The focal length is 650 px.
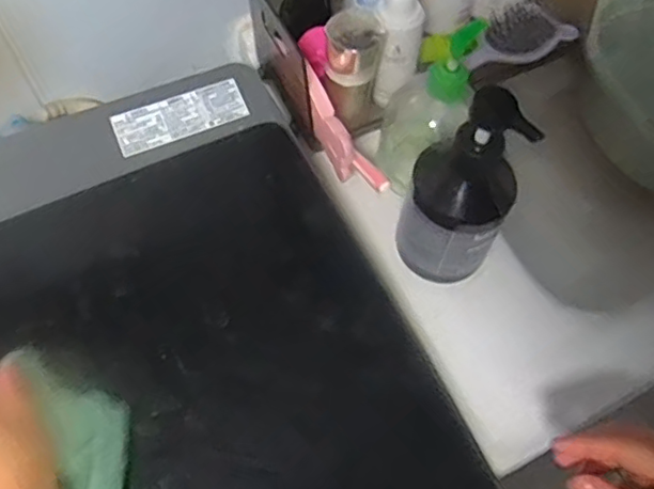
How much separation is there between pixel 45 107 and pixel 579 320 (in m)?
0.513

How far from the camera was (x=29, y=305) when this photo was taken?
45.9 centimetres

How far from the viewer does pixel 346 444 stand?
1.469ft

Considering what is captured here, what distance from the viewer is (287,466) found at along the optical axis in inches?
17.41

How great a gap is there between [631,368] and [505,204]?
0.162 metres

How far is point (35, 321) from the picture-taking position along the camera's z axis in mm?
456

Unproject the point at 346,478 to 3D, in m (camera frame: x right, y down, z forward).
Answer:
(0.013, 0.148, 0.442)

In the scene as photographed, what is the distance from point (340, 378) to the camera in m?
0.459

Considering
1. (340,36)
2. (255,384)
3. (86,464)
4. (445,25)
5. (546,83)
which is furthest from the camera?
(546,83)

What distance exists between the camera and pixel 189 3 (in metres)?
0.629

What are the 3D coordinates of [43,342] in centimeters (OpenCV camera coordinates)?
(-18.8, 6.3, 45.1)

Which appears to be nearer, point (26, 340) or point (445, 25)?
point (26, 340)

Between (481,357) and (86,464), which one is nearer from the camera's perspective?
(86,464)

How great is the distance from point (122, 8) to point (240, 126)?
0.189m

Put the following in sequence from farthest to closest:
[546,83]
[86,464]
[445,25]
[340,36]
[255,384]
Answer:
[546,83]
[445,25]
[340,36]
[255,384]
[86,464]

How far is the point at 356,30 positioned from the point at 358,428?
29.9 centimetres

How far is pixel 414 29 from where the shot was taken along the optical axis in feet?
1.751

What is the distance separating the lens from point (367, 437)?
0.449 m

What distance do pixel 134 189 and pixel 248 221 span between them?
0.090 metres

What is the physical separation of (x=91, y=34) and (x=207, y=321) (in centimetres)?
32.4

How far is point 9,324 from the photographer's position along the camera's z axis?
45.1 cm

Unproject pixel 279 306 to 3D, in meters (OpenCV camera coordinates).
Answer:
(-0.033, 0.043, 0.473)
